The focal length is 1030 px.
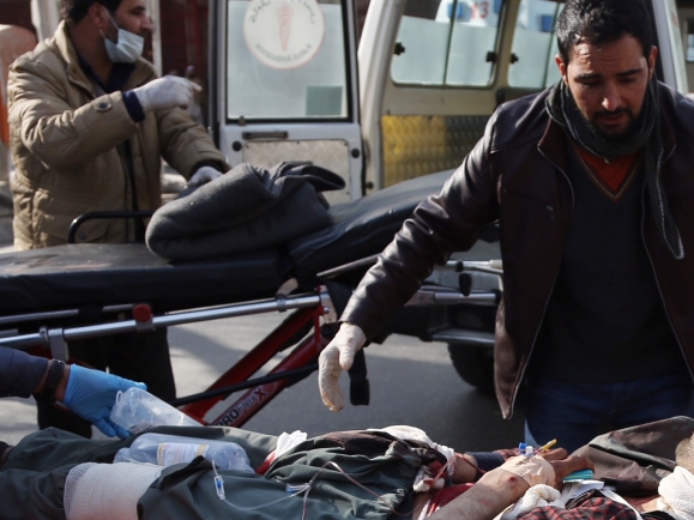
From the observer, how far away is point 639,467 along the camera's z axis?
255 centimetres

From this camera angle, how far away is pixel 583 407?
277 cm

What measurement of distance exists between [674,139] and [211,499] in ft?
4.76

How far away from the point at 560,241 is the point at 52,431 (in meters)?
1.54

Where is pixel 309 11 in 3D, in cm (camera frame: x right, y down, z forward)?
(-21, -141, 592)

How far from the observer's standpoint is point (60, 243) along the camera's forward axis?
4103mm

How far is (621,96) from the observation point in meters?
2.47

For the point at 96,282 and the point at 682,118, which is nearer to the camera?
the point at 682,118

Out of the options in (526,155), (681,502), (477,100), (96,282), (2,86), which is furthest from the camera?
(2,86)

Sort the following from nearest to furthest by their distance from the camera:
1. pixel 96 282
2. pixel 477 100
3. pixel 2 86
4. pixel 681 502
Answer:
pixel 681 502
pixel 96 282
pixel 477 100
pixel 2 86

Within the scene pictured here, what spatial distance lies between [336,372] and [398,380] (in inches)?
141

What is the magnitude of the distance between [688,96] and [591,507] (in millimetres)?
1176

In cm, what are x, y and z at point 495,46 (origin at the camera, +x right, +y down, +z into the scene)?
(97, -139, 673)

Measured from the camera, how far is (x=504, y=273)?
2.77m

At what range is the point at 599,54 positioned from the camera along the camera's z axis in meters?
2.46

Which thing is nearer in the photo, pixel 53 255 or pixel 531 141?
pixel 531 141

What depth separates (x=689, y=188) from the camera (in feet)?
8.48

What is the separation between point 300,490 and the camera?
97.1 inches

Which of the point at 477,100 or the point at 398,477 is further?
the point at 477,100

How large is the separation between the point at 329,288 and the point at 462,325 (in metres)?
0.83

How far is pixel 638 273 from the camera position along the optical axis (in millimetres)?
2656

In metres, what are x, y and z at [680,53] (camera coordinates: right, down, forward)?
(1.42, -0.88, 4.40)

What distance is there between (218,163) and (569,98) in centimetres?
192
